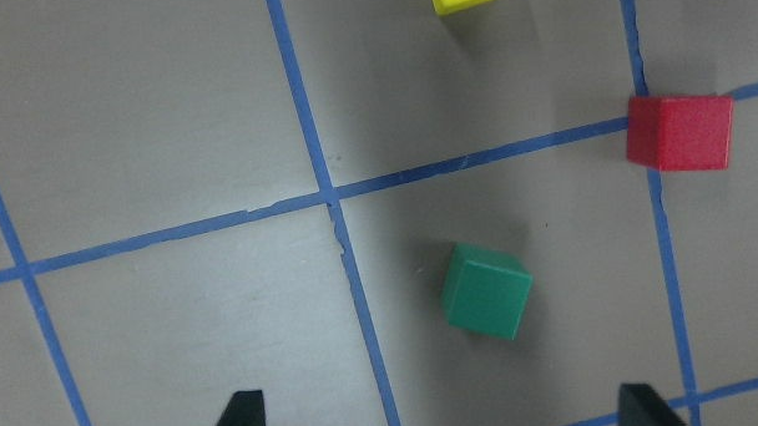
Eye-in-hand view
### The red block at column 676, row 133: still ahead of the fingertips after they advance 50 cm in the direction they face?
no

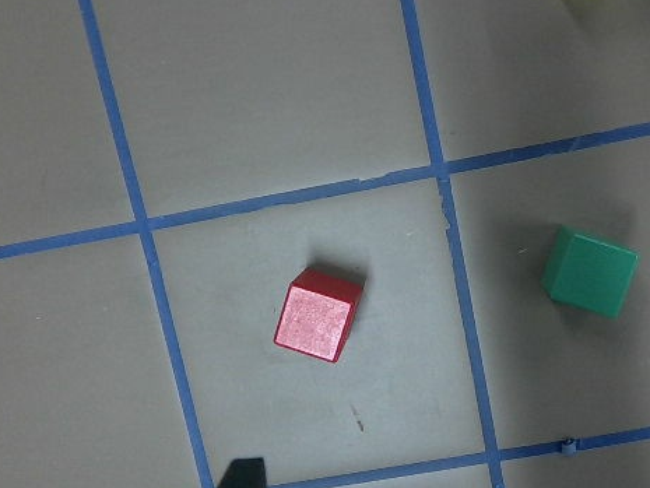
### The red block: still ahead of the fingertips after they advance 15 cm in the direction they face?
yes

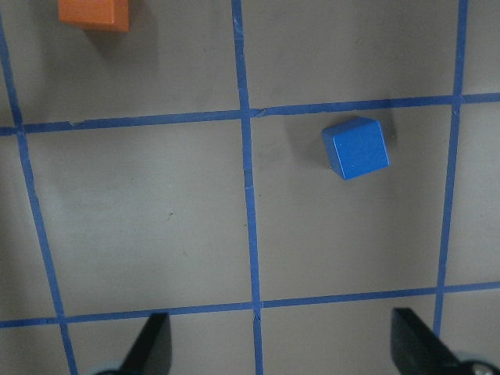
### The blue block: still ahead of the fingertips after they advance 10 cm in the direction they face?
yes

